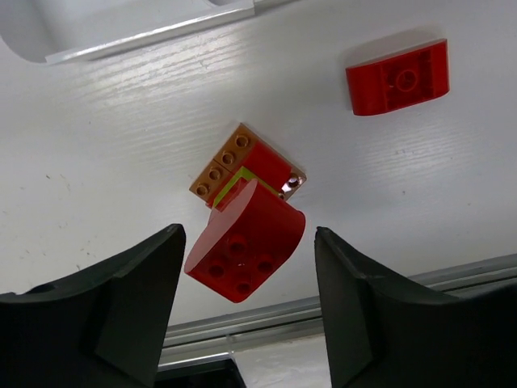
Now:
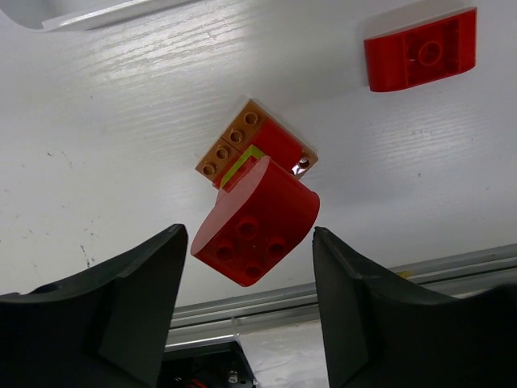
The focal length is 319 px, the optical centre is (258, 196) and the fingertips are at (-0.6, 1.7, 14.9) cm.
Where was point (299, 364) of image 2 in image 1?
[294, 381]
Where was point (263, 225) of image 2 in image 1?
[252, 244]
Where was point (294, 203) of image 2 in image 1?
[279, 222]
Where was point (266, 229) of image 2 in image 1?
[255, 247]
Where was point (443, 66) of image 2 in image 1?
[419, 92]
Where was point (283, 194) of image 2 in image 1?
[269, 214]
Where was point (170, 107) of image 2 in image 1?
[164, 132]
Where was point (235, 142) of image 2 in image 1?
[227, 164]
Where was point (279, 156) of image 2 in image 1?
[268, 176]
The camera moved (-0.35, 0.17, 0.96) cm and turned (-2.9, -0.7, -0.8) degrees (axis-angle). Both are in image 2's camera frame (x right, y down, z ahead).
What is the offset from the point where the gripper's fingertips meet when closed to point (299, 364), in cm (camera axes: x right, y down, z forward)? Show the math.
Same point in image 1: (294, 381)
Lens distortion: small
With the camera's turn undone = (294, 381) rotated by (2.9, 0.7, 0.8) degrees = (295, 361)
Parallax in x = 295 - 299 = -4 px, too small to triangulate
Estimated depth: about 33.7 cm
Right of the camera: about 4.4 cm
Down from the camera: about 17.9 cm
Offset = (right, down, depth) - fingertips = (4.4, 17.9, 33.7) - (-0.6, 1.7, 14.9) = (5.0, 16.2, 18.8) cm
Would the fingertips close on that exact spot? no
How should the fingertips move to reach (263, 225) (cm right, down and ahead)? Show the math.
Same point in image 1: (252, 244)
Lens distortion: small
With the camera's turn undone = (252, 244) rotated by (2.9, 0.7, 0.8) degrees = (255, 228)
Parallax in x = 255 - 263 = -8 px, too small to triangulate
Estimated depth: about 13.5 cm
Right of the camera = (x - centre x) * depth / focal length = (263 - 258) * 13.5 / 319 = 0.2 cm
Down from the camera = (y - centre y) * depth / focal length = (225 - 196) * 13.5 / 319 = 1.2 cm
Offset = (right, down, depth) - fingertips = (0.2, 1.2, 13.5) - (-0.6, 1.7, 14.9) = (0.8, -0.5, -1.4) cm
Would the fingertips close on that exact spot? maybe
